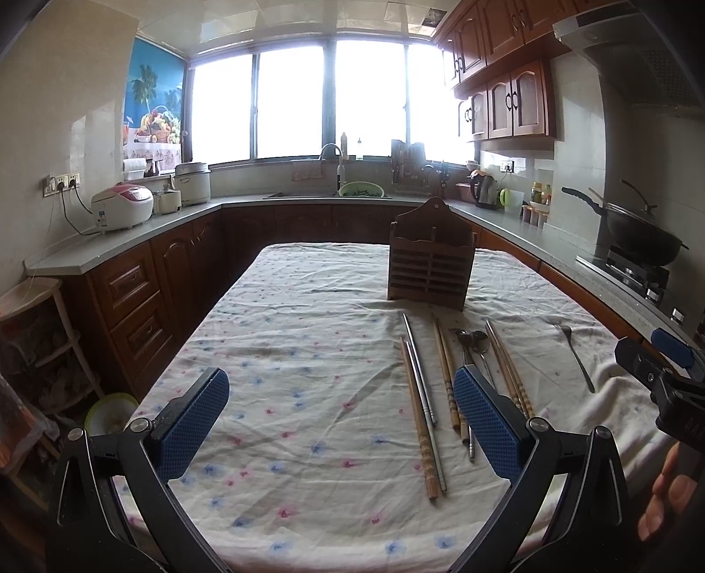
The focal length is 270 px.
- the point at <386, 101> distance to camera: 188.6 centimetres.
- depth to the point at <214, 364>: 31.4 centimetres.
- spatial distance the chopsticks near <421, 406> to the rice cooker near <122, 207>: 134.3 centimetres.
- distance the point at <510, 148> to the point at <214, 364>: 207.2 centimetres.
